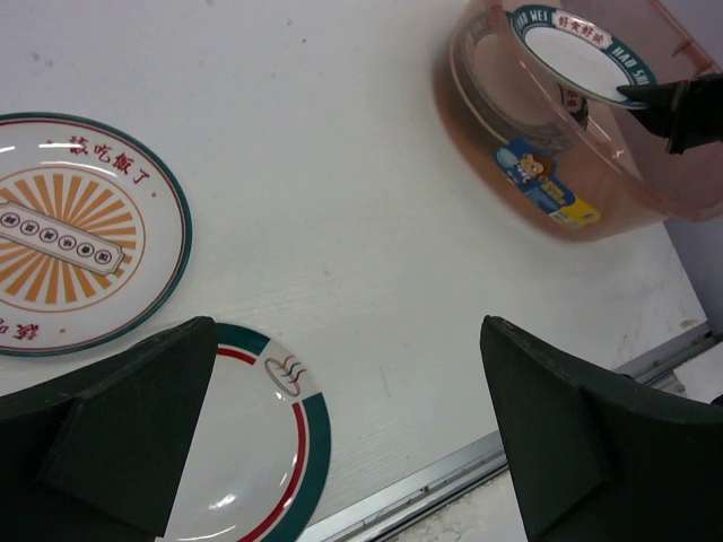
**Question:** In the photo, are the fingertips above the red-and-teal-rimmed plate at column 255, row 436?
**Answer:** Yes.

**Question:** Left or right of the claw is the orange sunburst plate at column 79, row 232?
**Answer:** Left.

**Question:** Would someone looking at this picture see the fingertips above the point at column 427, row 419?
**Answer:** Yes.

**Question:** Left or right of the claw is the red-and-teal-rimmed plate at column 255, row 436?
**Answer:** Left.

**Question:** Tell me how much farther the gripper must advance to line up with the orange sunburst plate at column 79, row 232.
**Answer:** About 171 millimeters.

